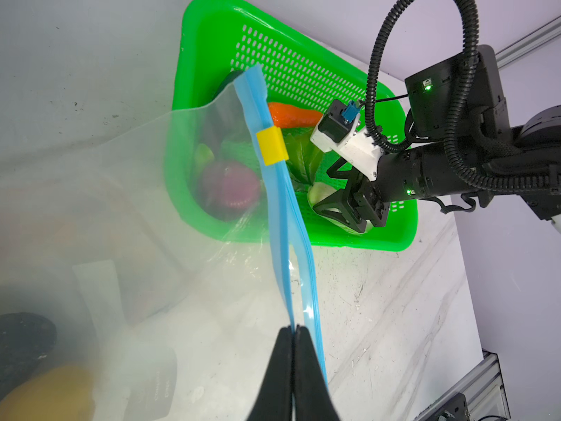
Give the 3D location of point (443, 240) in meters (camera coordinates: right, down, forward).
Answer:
(0.426, 0.072, 0.591)

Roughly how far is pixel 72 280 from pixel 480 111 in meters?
0.405

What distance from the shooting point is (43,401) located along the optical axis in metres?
0.219

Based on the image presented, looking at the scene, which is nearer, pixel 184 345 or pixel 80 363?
pixel 80 363

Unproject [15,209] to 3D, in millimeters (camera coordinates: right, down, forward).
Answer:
(-245, -1, 236)

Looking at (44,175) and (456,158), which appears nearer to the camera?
(456,158)

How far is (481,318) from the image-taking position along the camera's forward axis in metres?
0.644

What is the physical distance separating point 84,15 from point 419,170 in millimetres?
417

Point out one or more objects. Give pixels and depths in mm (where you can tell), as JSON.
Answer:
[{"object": "purple toy onion", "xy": [229, 183]}, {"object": "white toy radish", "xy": [319, 192], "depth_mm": 339}, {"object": "light blue zipper strip", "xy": [281, 225]}, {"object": "orange toy carrot", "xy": [291, 114], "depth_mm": 368}]

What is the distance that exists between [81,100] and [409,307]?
1.996 ft

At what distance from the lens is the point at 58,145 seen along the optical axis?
258 mm

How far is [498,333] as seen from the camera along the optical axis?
0.614 m

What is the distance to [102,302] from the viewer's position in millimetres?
253

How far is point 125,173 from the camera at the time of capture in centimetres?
28.2

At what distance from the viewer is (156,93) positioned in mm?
313

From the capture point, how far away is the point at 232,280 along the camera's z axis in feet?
1.043

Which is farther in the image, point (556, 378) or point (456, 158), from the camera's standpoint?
point (556, 378)

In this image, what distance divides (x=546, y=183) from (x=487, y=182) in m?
0.035
